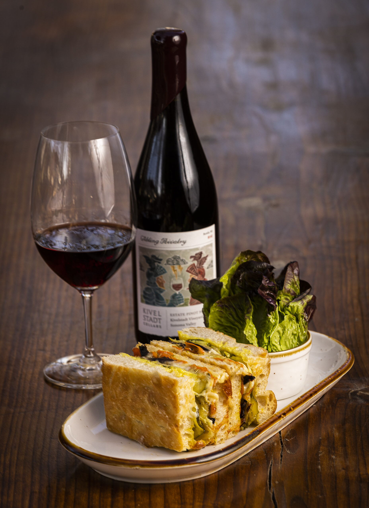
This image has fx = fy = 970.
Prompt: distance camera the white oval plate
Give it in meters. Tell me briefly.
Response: From the viewpoint of this photo, the white oval plate is 0.681 metres away.

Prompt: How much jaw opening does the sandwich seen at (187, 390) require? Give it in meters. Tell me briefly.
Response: To grasp the sandwich seen at (187, 390), the gripper must open about 0.088 metres.

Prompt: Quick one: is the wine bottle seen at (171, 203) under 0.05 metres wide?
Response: No.

